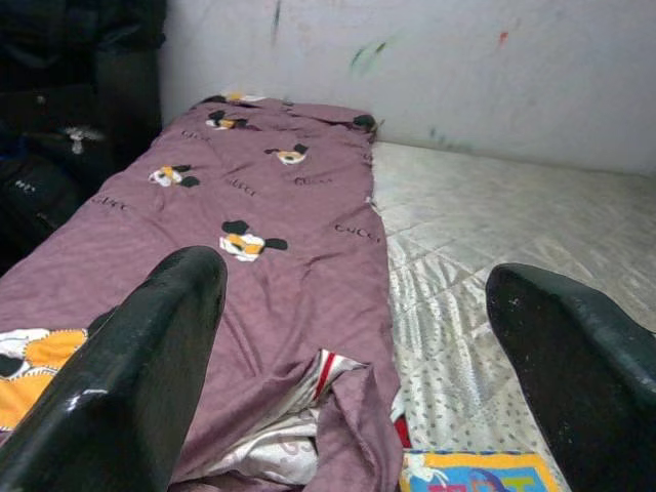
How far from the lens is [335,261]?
76.5 cm

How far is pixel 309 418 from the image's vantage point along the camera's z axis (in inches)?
17.86

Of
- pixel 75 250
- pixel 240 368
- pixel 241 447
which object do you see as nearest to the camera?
pixel 241 447

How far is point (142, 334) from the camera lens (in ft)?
0.21

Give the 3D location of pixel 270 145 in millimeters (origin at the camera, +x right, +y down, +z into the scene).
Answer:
(-175, -292, 1208)

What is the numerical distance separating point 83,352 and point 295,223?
80.9cm

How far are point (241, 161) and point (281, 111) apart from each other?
1.211 feet

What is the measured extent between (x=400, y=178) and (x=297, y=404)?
883mm

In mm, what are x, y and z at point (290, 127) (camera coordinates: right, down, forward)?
(-127, -375, 1325)

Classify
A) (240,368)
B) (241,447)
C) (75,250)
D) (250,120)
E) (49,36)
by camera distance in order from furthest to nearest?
(250,120) → (49,36) → (75,250) → (240,368) → (241,447)

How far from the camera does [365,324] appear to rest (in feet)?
2.02

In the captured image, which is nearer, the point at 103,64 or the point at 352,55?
the point at 103,64

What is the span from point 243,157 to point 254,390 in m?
0.81

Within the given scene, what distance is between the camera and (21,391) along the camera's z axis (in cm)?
47.1

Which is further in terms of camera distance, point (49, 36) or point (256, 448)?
point (49, 36)

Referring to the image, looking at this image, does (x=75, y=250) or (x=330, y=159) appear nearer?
(x=75, y=250)

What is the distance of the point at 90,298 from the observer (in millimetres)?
613

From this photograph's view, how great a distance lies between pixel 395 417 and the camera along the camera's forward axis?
50.3 centimetres

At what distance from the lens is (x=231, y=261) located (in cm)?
72.8

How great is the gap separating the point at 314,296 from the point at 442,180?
0.73m

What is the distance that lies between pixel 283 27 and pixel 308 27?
7.9cm

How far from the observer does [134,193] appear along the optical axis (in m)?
0.91

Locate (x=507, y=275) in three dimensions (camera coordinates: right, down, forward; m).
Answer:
(0.040, 0.007, 0.094)
